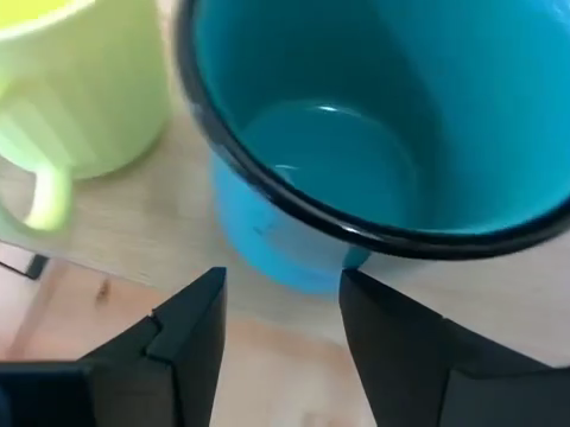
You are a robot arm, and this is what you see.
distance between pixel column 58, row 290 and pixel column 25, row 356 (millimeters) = 53
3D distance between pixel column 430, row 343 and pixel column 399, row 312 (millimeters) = 13
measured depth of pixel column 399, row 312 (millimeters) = 80
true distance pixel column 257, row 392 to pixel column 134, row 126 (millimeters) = 234
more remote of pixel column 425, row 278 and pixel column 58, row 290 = pixel column 58, row 290
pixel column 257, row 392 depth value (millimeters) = 296
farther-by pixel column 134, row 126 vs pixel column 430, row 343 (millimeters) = 74
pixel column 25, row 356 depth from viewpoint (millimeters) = 271
